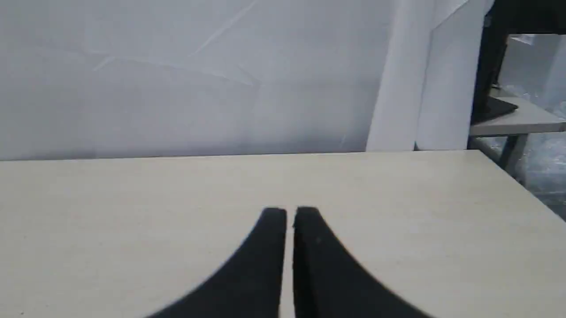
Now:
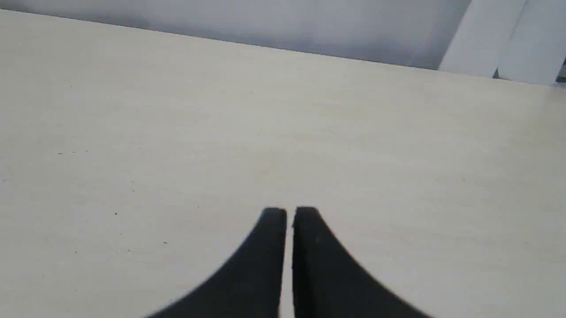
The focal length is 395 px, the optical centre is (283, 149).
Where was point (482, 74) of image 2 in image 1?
[404, 149]
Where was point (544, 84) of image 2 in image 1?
[458, 149]
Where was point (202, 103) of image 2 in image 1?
[153, 232]
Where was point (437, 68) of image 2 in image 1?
[364, 149]
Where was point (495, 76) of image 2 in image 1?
[415, 148]
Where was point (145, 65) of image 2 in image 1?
[95, 201]
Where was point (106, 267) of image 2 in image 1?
out of view
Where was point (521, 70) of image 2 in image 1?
[435, 141]
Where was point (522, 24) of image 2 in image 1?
[425, 104]
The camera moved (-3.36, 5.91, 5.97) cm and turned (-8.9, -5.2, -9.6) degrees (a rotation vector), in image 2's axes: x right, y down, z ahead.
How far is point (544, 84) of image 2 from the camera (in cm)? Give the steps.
Same point in image 1: (458, 149)
Lens distortion: small
Corrected for the turn = (458, 149) rotated by (8.9, 5.2, 9.6) degrees = (507, 120)
Shift in x = 507 − 544 = -37 px
Pixels from centre = 507 − 283 = 224 px
Depth = (focal length × move right − pixels from centre × move ahead) ÷ shift = (395 × (-3.36) − 224 × 5.97) ÷ (-37) = (-1327.2 − 1337.28) ÷ (-37) = -2664.48 ÷ (-37) = 72.0 cm
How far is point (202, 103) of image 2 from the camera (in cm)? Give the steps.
Same point in image 1: (153, 232)
Lens distortion: small
Corrected for the turn = (153, 232) rotated by (8.9, 5.2, 9.6) degrees = (187, 150)
Shift in y = 150 − 103 = 47 px
Pixels from centre = 150 − 149 = 1 px
Depth = (focal length × move down − pixels from centre × move ahead) ÷ shift = (395 × 5.91 − 1 × 5.97) ÷ 47 = (2334.45 − 5.97) ÷ 47 = 2328.48 ÷ 47 = 49.5 cm
